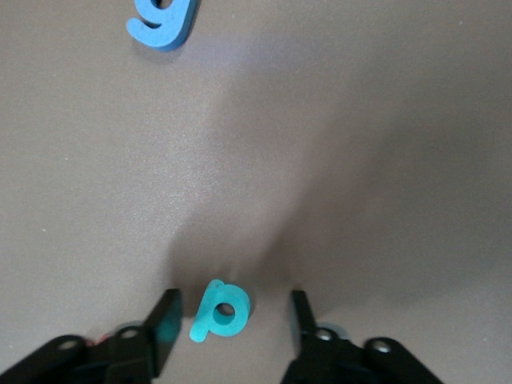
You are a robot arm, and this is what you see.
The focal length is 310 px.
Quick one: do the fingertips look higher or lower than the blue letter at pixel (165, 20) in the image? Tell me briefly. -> The fingertips are lower in the image.
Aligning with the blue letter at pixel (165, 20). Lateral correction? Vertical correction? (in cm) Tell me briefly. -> Shift it 2.8 centimeters left and 13.6 centimeters up.
